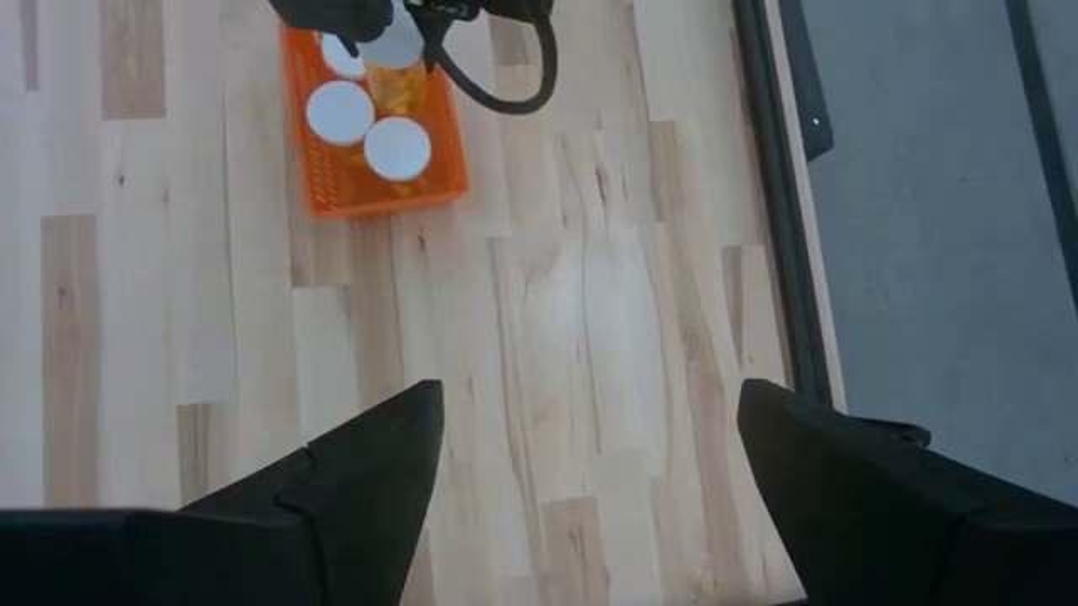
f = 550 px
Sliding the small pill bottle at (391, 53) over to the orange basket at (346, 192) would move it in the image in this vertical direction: down.
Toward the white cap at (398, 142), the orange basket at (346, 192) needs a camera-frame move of 0.056 m right, 0.023 m up and 0.056 m back.
